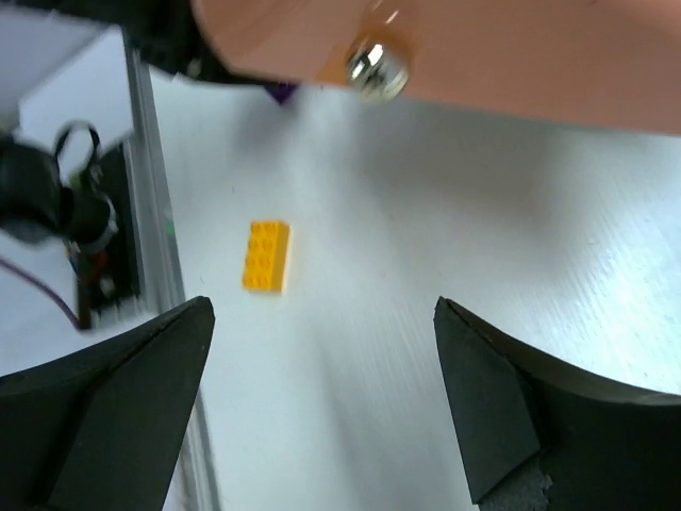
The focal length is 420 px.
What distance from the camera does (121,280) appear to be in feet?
1.514

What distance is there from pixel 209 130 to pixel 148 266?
16.6cm

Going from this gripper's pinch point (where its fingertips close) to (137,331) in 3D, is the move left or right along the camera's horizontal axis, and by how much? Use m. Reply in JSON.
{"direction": "left", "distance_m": 0.046}

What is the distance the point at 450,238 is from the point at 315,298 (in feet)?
0.409

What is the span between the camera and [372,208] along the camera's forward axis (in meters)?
0.358

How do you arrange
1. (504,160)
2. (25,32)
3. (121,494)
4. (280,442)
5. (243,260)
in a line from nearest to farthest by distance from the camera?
(121,494) < (504,160) < (280,442) < (243,260) < (25,32)

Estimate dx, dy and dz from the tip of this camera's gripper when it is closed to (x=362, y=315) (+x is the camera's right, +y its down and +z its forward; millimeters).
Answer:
(24, 27, 192)

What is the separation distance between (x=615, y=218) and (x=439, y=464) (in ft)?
0.685

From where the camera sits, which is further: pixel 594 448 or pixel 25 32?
pixel 25 32

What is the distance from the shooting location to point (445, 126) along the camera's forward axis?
1.132 ft

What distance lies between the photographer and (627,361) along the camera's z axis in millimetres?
261

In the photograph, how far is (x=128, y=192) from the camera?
491mm

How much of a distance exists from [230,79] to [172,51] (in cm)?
5.3

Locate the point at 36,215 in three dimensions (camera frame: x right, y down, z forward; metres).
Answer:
(-0.280, -0.043, 0.380)

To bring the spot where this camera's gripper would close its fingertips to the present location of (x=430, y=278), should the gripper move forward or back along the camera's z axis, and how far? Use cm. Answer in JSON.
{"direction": "forward", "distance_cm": 17.5}

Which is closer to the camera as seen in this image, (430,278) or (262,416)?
(430,278)

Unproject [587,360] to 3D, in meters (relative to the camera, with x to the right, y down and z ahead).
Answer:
(0.161, 0.064, 0.270)

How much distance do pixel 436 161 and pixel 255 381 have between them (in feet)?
0.808

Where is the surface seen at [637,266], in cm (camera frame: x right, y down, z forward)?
(19.3, 0.3, 26.8)

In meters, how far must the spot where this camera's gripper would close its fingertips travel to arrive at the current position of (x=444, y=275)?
0.192

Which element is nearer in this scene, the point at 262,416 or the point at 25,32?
the point at 262,416

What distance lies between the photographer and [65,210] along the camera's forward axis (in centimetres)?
42.1

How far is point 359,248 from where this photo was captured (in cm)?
35.6

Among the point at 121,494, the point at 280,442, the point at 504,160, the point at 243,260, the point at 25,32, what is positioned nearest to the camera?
the point at 121,494

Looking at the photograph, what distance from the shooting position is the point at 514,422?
0.085m

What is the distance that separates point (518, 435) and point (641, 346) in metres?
0.234

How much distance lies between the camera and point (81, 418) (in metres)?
0.075
